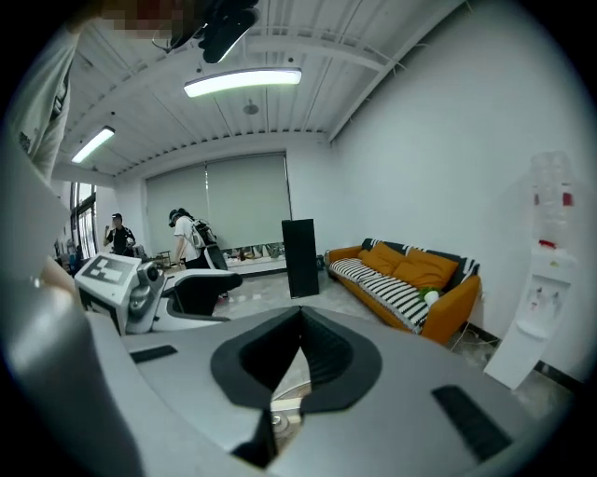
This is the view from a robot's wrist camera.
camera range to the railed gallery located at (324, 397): Not in frame.
pixel (211, 143) distance from viewpoint: 2.37 m.
depth at pixel (417, 329): 0.64 m.
further back: pixel (235, 250) or the orange sofa located at (416, 271): Pixel (235, 250).
tall black box in frame: True.
